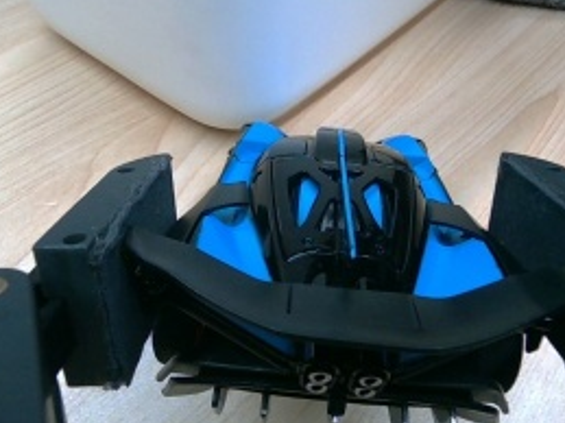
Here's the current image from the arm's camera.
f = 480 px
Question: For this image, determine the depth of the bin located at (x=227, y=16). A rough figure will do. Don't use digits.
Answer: Sixteen centimetres

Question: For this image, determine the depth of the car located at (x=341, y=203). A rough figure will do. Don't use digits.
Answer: Nine centimetres

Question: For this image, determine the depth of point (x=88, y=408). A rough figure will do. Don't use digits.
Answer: Fifteen centimetres

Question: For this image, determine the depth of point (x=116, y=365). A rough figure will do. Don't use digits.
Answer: Eight centimetres

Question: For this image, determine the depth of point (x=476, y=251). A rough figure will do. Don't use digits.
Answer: Nine centimetres

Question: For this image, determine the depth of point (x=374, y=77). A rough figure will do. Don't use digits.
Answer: Twenty-five centimetres

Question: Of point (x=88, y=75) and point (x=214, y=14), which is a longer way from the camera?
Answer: Point (x=88, y=75)

